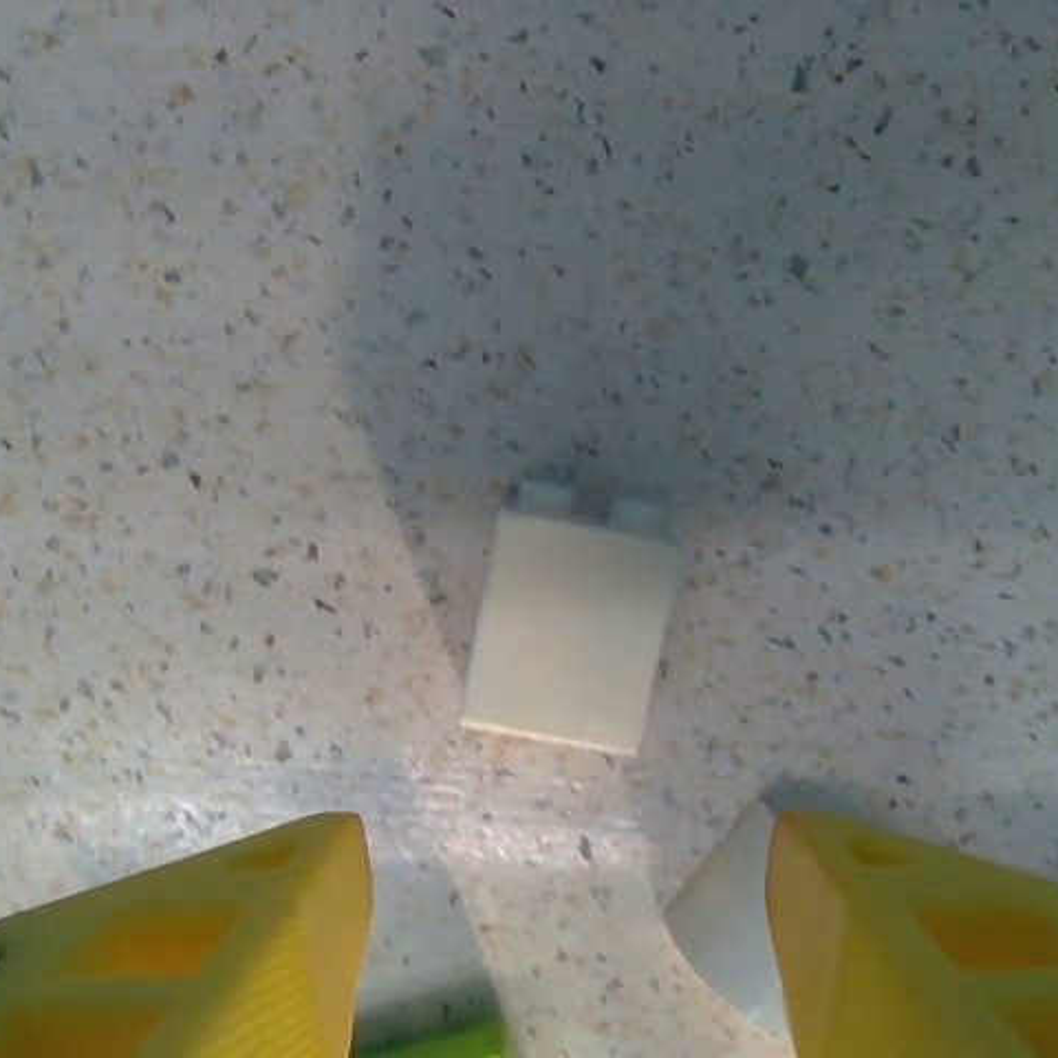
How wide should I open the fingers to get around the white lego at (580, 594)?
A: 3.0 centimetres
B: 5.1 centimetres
A
